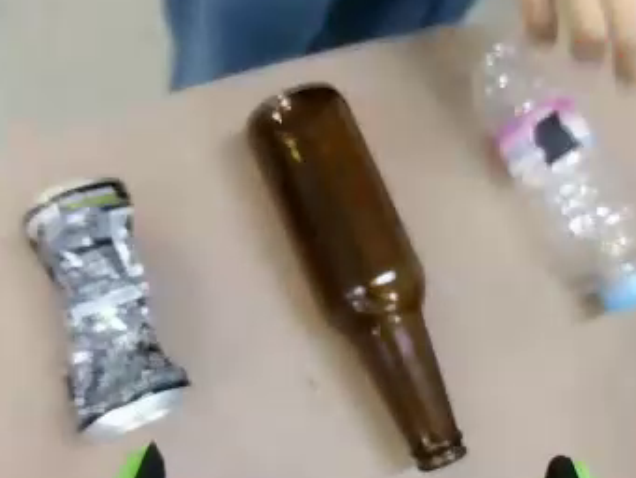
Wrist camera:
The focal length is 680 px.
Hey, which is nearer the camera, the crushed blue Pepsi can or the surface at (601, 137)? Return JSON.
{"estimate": null}
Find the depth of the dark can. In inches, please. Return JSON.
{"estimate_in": 11.1}
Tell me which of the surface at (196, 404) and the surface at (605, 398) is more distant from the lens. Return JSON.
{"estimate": "surface at (605, 398)"}
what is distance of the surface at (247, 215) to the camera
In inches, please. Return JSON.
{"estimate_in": 14.0}
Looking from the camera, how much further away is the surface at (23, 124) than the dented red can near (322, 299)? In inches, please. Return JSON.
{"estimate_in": null}
